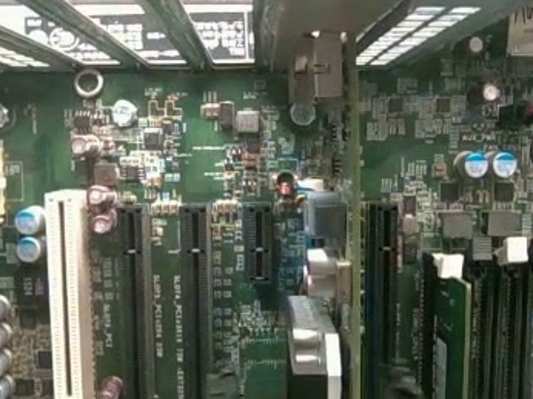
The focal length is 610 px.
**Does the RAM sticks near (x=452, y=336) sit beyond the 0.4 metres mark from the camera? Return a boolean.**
False

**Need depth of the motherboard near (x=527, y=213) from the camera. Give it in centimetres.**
Around 20.4 centimetres.

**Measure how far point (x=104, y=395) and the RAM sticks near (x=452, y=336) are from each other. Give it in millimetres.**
My estimate is 113 millimetres.

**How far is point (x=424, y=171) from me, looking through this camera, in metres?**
About 0.202 metres from the camera.

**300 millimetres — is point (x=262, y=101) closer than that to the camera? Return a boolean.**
True

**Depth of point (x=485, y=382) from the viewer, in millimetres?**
That's 206 millimetres.

